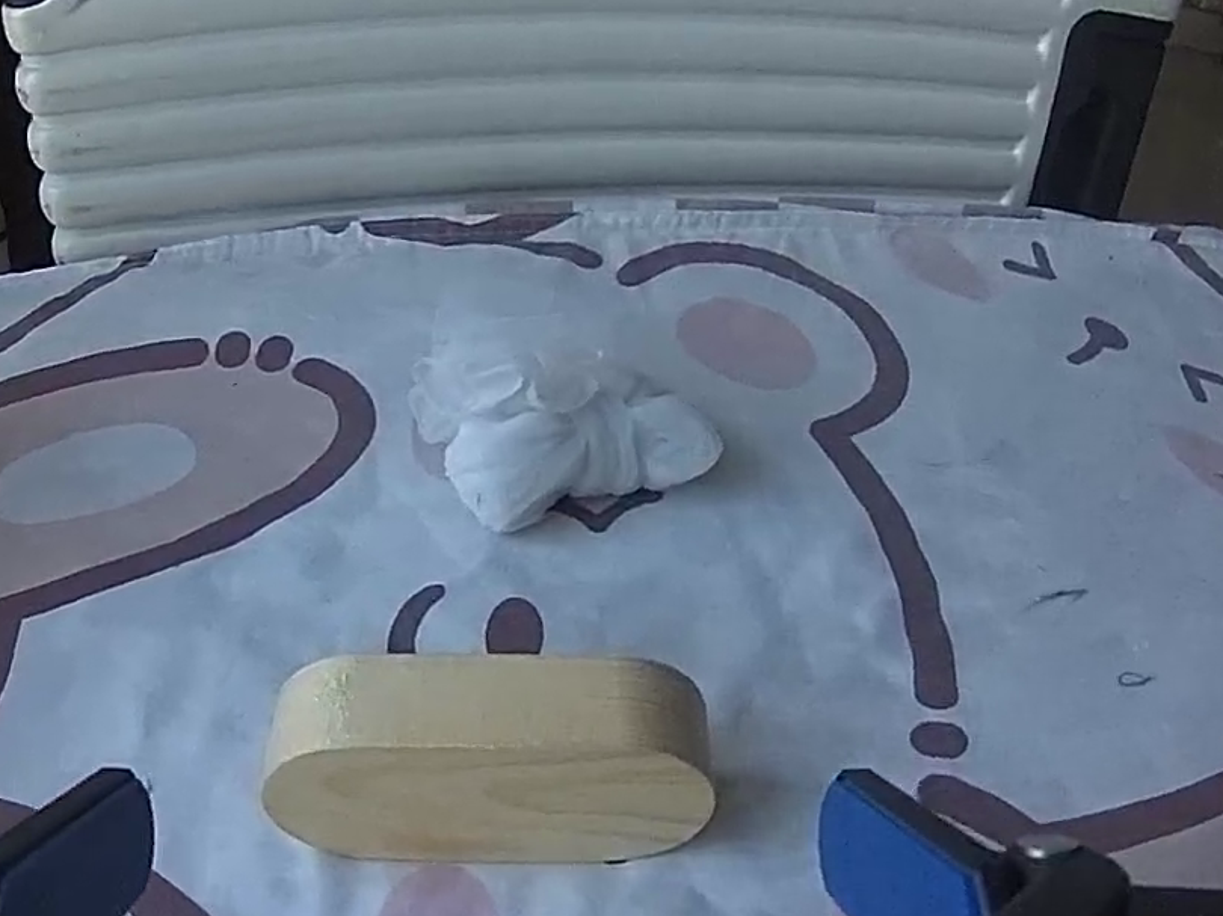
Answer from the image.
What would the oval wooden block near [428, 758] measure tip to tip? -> 9 cm
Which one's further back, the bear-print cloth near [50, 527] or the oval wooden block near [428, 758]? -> The bear-print cloth
